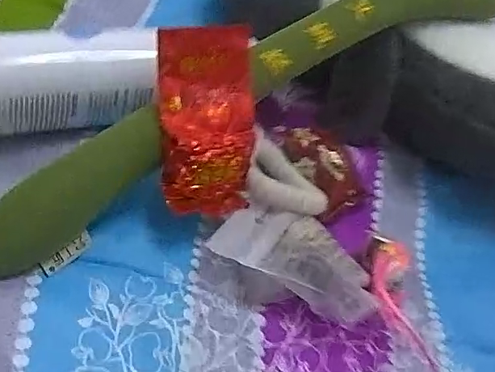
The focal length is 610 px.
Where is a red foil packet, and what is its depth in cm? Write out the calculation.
Location: (206, 119)
Edges: (203, 27), (210, 217)
Apparent size = √((210 - 203)² + (217 - 27)²) = 190 px
Actual size ≈ 10.2 cm
Depth = focal length × actual size / apparent size = 610 × 10.2 / 190 = 32.7 cm
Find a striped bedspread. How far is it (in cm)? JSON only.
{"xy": [141, 337], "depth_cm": 28.5}
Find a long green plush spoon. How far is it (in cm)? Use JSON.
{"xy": [303, 46], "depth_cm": 34.5}
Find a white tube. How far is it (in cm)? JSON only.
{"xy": [44, 82], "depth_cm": 29.3}
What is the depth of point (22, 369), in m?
0.245
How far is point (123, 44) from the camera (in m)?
0.319
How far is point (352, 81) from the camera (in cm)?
41.1
